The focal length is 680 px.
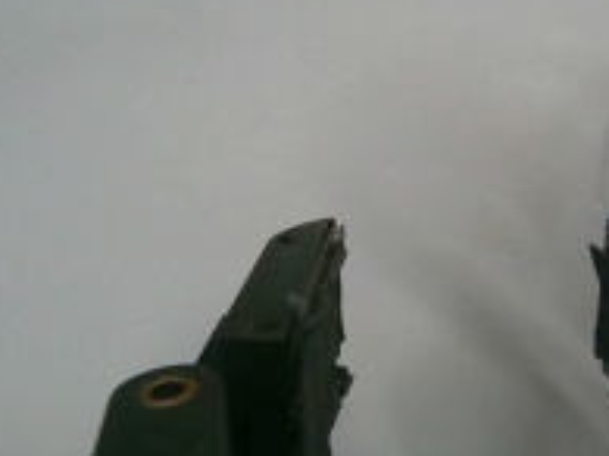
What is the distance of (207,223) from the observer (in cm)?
15.6

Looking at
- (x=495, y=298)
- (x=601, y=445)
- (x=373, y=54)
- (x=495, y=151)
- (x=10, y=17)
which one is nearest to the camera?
(x=601, y=445)

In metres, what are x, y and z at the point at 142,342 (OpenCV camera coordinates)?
(-0.031, 0.023, 0.140)

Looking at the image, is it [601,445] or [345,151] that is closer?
[601,445]

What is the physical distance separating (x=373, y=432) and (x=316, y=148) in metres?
0.071

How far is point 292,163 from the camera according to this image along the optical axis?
16.2 centimetres

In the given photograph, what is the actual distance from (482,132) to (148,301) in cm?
8.4

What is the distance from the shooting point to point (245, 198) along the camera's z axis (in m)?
0.158

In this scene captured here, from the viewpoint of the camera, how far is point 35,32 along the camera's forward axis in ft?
0.686

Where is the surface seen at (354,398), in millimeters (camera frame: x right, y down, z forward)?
(9, 31, 124)

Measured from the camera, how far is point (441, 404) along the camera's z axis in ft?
0.394

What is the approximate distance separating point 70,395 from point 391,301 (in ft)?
0.208

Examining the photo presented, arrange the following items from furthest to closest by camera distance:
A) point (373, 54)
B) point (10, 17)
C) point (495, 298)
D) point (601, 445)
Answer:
1. point (10, 17)
2. point (373, 54)
3. point (495, 298)
4. point (601, 445)

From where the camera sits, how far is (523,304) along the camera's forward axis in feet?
0.424

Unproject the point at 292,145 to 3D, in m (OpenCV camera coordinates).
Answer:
(-0.002, -0.020, 0.166)

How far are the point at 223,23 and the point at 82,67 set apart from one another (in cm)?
4.0

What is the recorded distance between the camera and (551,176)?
0.481ft

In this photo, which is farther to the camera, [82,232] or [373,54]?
[373,54]

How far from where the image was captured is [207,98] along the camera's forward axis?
0.181m

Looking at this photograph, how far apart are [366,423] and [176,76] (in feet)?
0.362

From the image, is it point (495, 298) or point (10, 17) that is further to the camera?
point (10, 17)

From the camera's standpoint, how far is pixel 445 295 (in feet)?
0.439

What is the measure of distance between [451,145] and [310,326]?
92 mm
